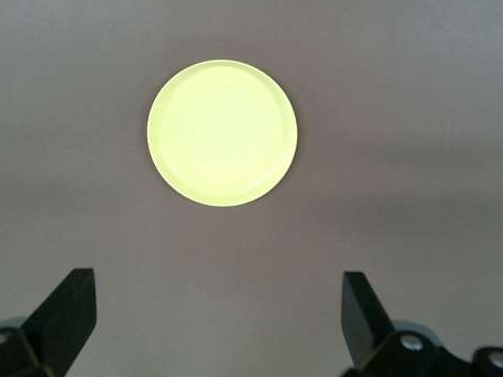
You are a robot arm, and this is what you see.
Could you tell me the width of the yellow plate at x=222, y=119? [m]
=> About 0.183 m
